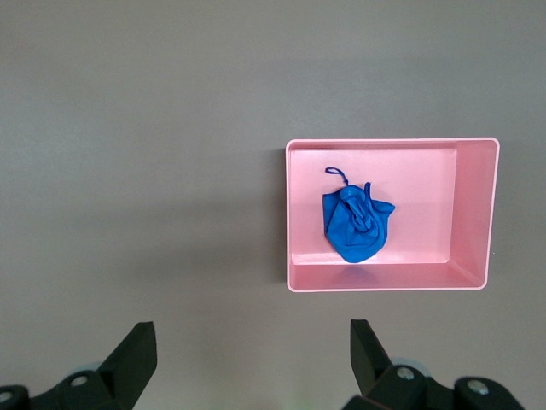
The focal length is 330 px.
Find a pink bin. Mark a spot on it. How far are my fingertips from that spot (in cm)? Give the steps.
Where the fingertips would meet: at (253, 326), depth ≈ 16.4 cm
Pink bin: at (438, 181), depth ≈ 59.1 cm
Forward = object depth - fingertip depth = 59.1 - 16.4 = 42.7 cm
Right of the fingertips ≈ 30.6 cm
Down from the fingertips ≈ -10.4 cm
Total distance = √(forward² + right² + down²) = √(42.7² + 30.6² + (-10.4)²) = 53.6 cm
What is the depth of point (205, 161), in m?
0.59
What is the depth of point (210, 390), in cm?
67.0
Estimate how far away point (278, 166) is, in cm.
59.2
